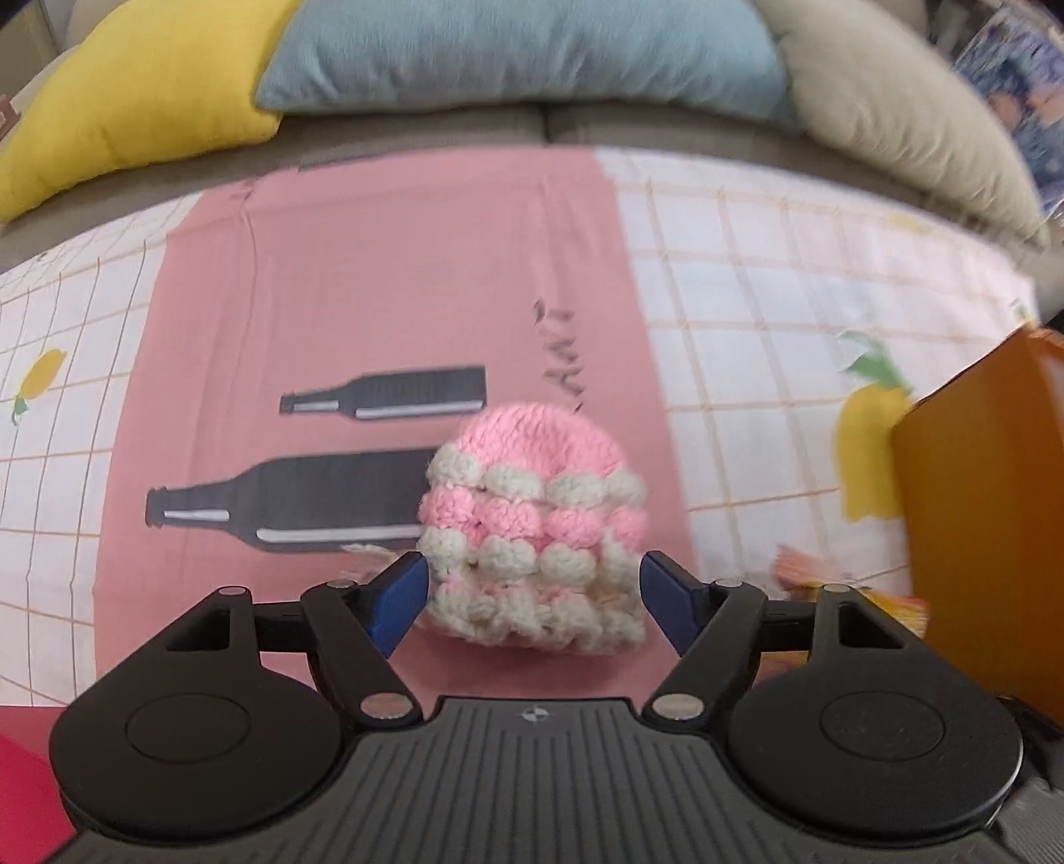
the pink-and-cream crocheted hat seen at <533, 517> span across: 80 mm
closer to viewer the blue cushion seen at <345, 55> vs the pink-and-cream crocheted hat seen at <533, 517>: the pink-and-cream crocheted hat
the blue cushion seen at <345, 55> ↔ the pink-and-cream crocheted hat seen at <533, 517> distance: 332 mm
